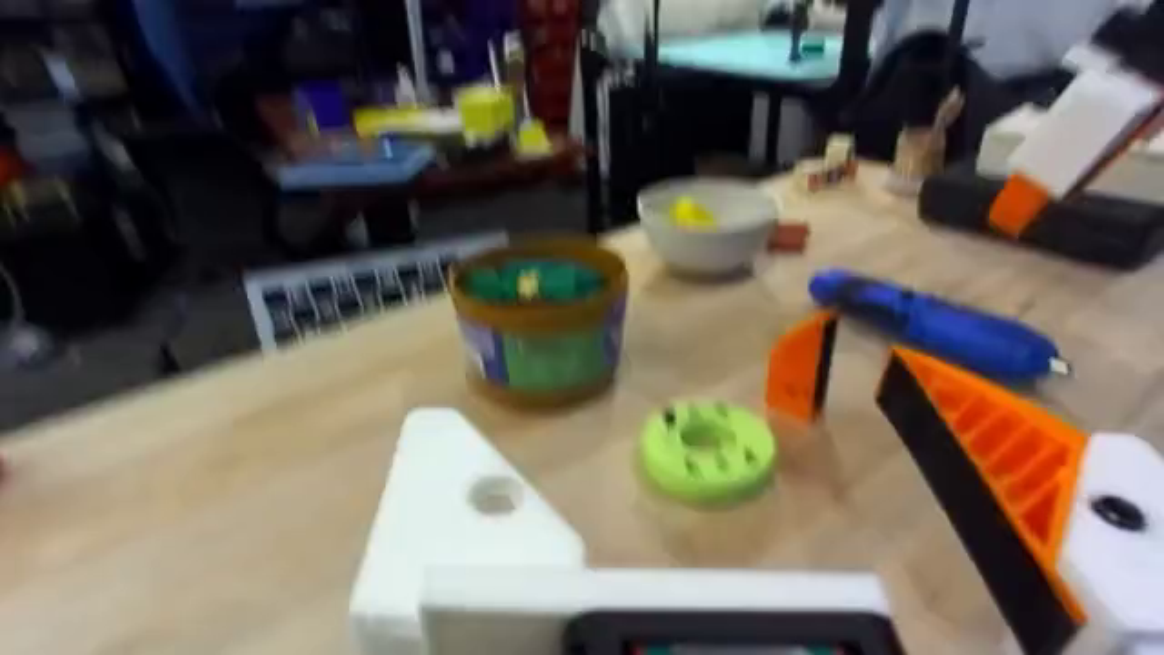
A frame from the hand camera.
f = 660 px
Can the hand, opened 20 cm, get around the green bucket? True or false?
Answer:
True
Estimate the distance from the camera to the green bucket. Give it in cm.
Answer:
46.2
